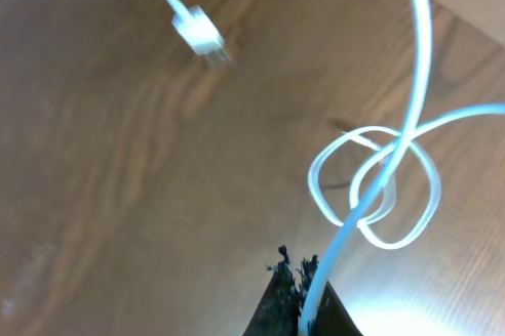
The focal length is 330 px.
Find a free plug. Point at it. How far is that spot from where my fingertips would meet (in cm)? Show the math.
Where the fingertips would meet: pixel (290, 300), depth: about 9.5 cm
Free plug: pixel (197, 32), depth: about 37.0 cm
Ahead = object depth - fingertip depth = 37.0 - 9.5 = 27.5 cm
Right of the fingertips: about -10.5 cm
Down from the fingertips: about -19.8 cm
Straight-line distance = sqrt(ahead^2 + right^2 + down^2) = sqrt(27.5^2 + (-10.5)^2 + (-19.8)^2) = 35.5 cm
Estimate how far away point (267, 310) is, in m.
0.07
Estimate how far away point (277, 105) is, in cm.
37.0
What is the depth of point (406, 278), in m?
0.36
